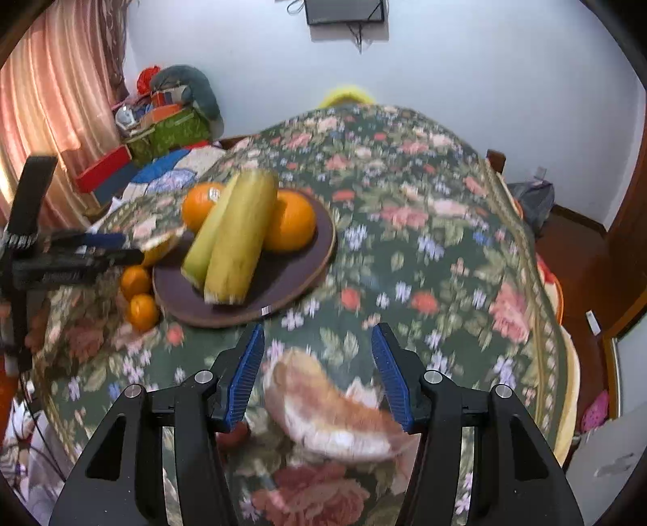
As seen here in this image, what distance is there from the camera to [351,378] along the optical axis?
150 millimetres

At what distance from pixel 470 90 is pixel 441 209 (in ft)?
4.086

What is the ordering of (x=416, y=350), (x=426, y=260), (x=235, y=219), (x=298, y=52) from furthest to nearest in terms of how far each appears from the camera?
(x=298, y=52) → (x=426, y=260) → (x=235, y=219) → (x=416, y=350)

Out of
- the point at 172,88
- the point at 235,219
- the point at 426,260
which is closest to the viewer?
the point at 235,219

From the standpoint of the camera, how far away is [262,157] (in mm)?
505

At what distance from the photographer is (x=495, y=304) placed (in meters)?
0.182

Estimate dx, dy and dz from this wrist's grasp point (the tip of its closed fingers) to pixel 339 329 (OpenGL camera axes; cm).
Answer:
(1.6, -0.7, -4.4)

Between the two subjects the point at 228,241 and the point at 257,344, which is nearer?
the point at 257,344

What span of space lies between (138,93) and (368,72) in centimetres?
165.7

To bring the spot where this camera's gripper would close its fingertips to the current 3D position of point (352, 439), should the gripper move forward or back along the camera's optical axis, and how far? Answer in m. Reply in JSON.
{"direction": "back", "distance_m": 0.020}

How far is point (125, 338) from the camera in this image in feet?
0.588

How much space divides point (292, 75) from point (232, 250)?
1.453 metres

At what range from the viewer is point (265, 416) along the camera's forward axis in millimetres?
135

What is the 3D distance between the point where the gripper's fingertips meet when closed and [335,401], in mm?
44

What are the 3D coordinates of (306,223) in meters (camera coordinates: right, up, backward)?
(-0.008, 0.039, -0.218)

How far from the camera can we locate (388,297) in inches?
7.63

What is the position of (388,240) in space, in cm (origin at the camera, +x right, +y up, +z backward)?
(6.9, 2.7, -23.1)

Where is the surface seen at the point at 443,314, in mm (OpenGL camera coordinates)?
(103, -38, -181)

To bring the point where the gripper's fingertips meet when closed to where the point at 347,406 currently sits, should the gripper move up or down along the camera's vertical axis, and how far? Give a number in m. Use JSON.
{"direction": "down", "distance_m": 0.047}

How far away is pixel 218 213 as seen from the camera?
0.641ft

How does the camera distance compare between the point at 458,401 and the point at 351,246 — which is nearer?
the point at 458,401

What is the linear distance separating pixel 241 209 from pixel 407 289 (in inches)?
5.77

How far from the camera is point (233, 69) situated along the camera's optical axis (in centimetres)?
113.8

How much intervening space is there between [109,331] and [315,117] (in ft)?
1.970

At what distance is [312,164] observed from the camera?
0.437 meters

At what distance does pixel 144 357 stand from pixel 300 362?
13.6 cm
